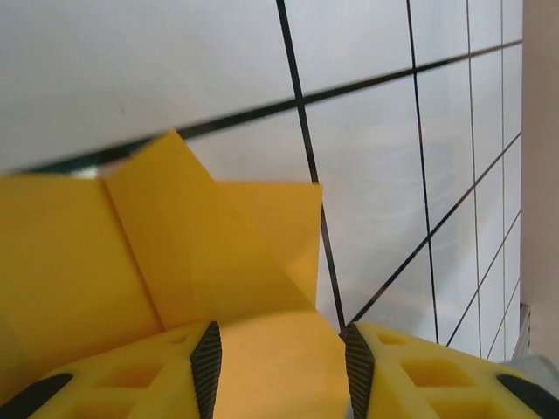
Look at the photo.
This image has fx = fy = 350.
Estimate the distance between the camera and point (221, 99). Report lengths in cm.
Answer: Approximately 9.8 cm
Estimate the distance between the camera and point (144, 311). Report lengths in cm.
Answer: Approximately 8.5 cm
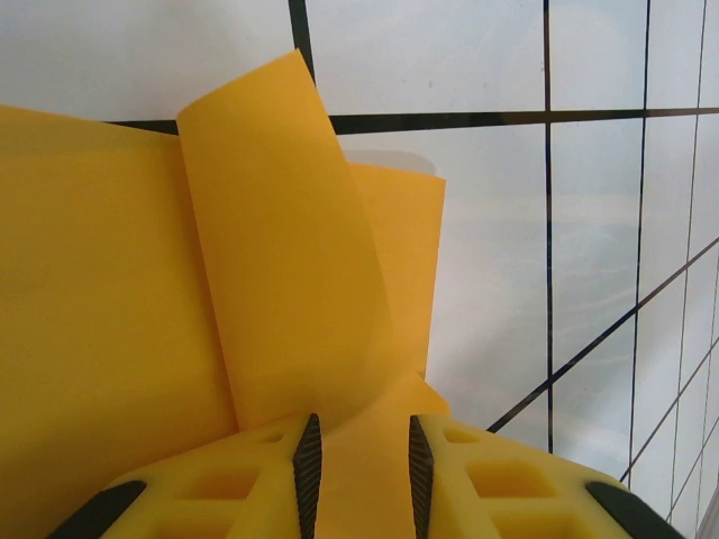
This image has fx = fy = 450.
Estimate the distance between the camera and point (669, 326). Report lengths in cm.
Answer: Approximately 28.5 cm
Estimate the distance between the camera and point (48, 422). Report lengths in cm.
Answer: Approximately 6.4 cm
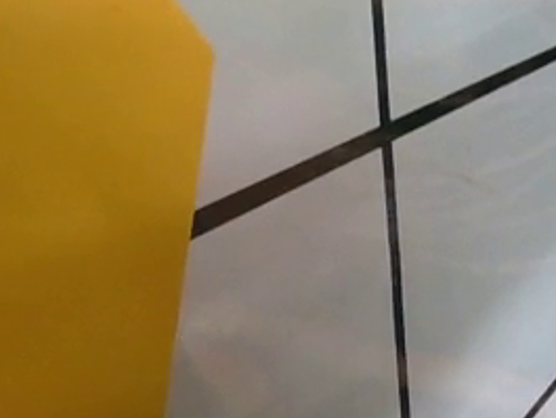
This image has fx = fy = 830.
Estimate the distance between the camera and point (110, 30). Report lengths in cm.
Answer: Approximately 10.2 cm
Estimate the distance between the camera and point (43, 318). Report lengths in cm.
Answer: Approximately 9.7 cm
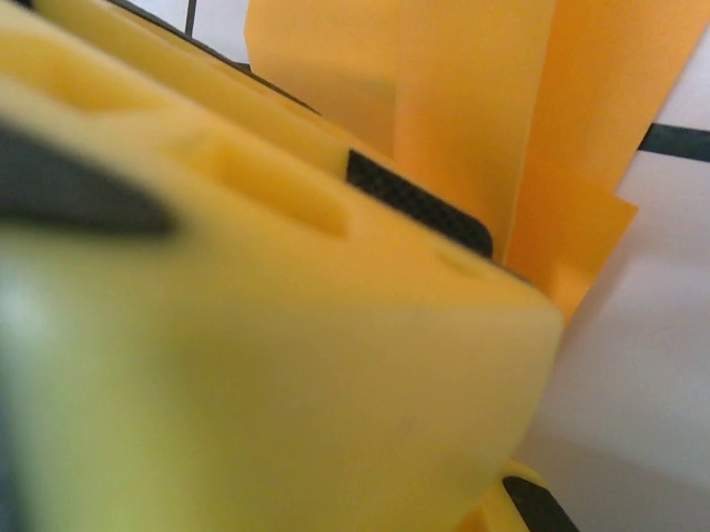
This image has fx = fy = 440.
Estimate the distance between the camera and point (588, 503). Report lengths in cm.
Answer: Approximately 7.1 cm
Estimate the distance between the camera and point (708, 278). Report lengths in cm.
Answer: Approximately 6.0 cm
